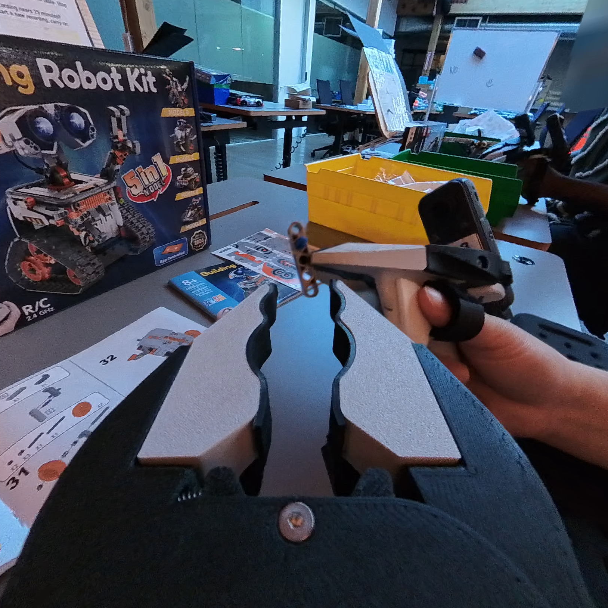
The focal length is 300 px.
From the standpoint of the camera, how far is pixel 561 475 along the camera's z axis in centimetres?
19.4

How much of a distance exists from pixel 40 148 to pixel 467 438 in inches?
14.12

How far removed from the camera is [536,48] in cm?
274.6

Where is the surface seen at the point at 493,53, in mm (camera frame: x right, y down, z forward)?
(1799, -2350, 2905)

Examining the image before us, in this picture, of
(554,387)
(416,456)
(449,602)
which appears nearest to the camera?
(449,602)

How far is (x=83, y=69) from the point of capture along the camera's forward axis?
10.41 inches

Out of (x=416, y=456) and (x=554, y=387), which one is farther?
(x=554, y=387)

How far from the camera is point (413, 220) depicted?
473 mm

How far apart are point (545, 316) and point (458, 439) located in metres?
0.424

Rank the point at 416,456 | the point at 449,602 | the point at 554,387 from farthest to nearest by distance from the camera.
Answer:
the point at 554,387
the point at 416,456
the point at 449,602

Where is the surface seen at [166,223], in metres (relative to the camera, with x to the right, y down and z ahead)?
(-0.174, -0.100, 0.386)

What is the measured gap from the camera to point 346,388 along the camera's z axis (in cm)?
7.9

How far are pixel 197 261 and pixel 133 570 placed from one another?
0.419 m

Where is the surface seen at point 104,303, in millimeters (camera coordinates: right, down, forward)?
(-221, 1, 336)

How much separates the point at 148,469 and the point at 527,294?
20.26 inches

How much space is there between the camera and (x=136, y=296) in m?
0.352

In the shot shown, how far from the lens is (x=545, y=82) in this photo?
441.4 centimetres

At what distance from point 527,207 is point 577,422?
0.852 m

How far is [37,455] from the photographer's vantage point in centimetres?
19.2

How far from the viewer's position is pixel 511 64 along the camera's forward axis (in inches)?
113.05

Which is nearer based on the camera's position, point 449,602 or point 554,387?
point 449,602

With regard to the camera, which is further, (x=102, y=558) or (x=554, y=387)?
(x=554, y=387)
